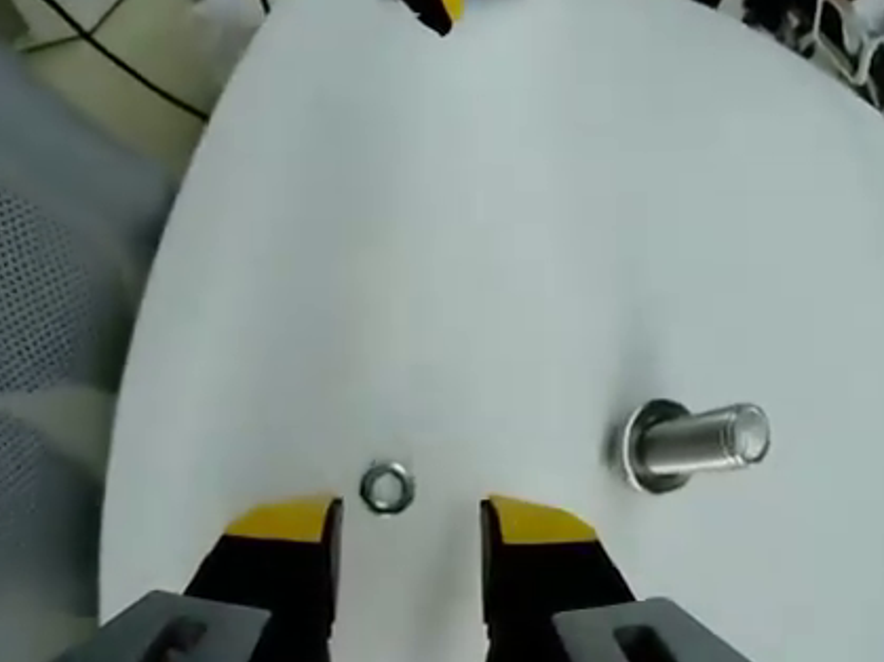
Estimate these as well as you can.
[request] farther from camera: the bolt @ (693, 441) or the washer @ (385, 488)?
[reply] The washer.
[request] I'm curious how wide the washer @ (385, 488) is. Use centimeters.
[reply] 1.9 cm.
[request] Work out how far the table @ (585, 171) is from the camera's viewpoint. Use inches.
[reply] 7.6 in.
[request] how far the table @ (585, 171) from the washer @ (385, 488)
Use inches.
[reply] 6.5 in.
